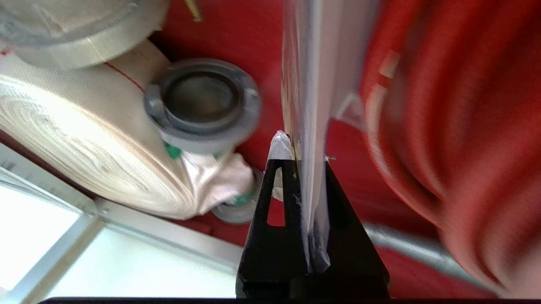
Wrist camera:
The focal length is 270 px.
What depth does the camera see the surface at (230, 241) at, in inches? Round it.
About 16 in from the camera.

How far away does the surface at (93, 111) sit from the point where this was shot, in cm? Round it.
It's about 22 cm away.

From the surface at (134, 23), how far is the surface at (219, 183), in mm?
Straight line: 249 mm.

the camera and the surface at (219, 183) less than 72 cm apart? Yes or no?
Yes.

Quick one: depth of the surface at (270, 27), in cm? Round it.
Depth: 24 cm.

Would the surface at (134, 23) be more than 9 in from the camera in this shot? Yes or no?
No.

